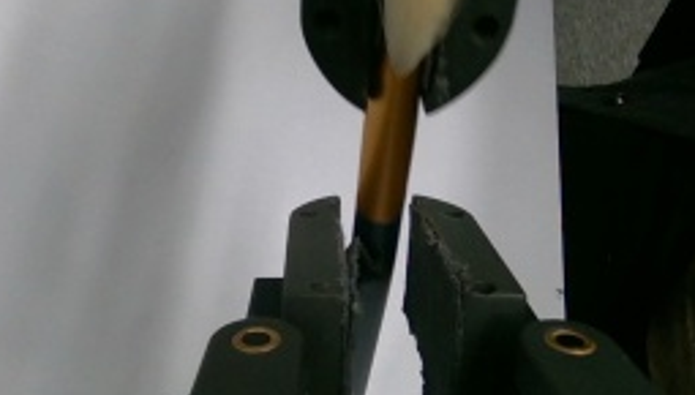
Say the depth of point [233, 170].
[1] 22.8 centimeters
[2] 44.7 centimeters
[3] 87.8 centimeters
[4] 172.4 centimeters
1
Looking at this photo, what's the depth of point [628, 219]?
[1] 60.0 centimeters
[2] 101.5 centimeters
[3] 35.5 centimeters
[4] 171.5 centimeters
3
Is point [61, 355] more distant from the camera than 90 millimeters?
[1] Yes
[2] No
1
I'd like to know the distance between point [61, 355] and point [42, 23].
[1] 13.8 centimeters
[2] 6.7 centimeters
1
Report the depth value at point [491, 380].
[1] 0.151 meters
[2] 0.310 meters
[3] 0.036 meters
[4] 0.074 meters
4
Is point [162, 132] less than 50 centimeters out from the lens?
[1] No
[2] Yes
2
